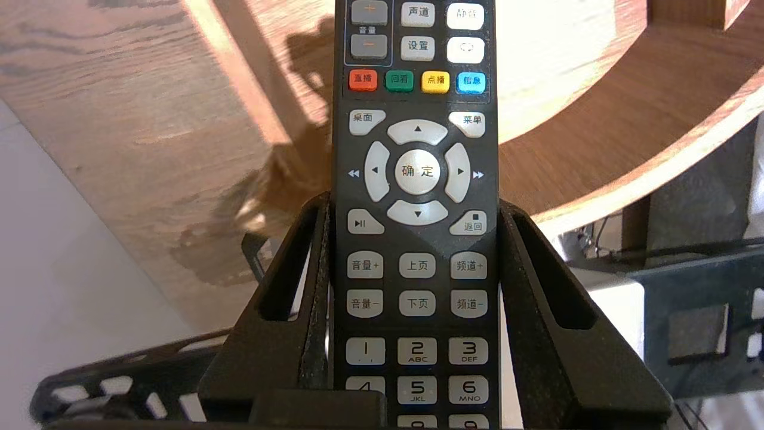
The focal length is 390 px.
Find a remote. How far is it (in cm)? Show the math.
Position in the image: (415, 196)
Endpoints: (334, 214), (496, 214)
Size in the image = 496 - 334 = 162 px
Actual size ≈ 4.0 cm
Depth = focal length * actual size / size in the image = 390 * 4.0 / 162 = 9.6 cm
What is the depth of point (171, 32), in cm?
70.0
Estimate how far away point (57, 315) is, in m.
0.785
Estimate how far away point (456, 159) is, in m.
0.097
